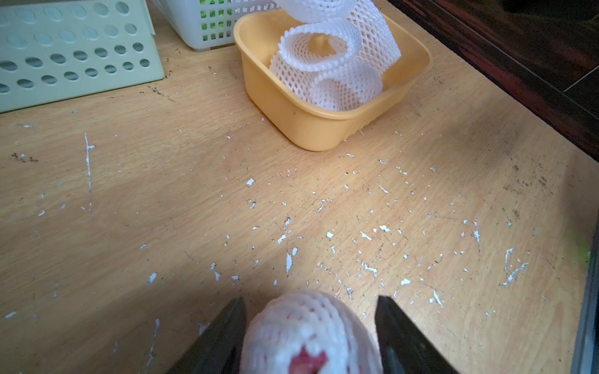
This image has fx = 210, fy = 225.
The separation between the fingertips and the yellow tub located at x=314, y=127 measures 15.0 cm.
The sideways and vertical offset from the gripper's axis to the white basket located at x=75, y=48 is 19.3 cm to the left and 10.7 cm up.
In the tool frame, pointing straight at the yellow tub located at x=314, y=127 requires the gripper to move up.
